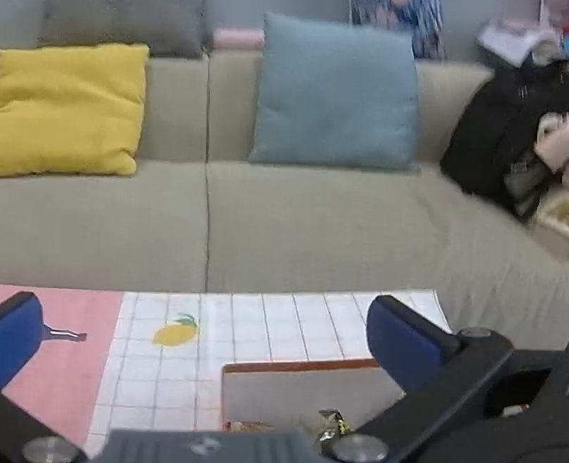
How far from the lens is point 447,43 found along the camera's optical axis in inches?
63.84

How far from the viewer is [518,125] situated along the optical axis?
46.38 inches

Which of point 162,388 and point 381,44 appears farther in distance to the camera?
point 381,44

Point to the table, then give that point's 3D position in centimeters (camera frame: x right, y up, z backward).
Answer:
(271, 319), at (-1.8, -13.2, -78.5)

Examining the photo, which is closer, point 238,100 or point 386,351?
point 386,351

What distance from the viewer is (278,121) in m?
1.338

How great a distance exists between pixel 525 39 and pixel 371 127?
2.016 ft

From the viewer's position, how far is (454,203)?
116.5 centimetres

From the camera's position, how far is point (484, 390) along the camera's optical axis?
0.079 metres

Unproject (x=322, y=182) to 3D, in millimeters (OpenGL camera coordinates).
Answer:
(89, 114, -1240)

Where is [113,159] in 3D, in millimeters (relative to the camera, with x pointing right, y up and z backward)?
(-395, 165, -1170)

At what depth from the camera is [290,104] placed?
133.1 cm

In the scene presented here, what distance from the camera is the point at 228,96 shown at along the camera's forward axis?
1.426 meters

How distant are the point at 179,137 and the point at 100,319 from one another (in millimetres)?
773

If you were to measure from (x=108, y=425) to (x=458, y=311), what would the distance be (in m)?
0.646

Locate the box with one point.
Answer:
(299,379)

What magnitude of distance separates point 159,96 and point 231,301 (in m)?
0.779

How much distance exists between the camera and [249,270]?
913 millimetres

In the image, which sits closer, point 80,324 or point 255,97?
point 80,324
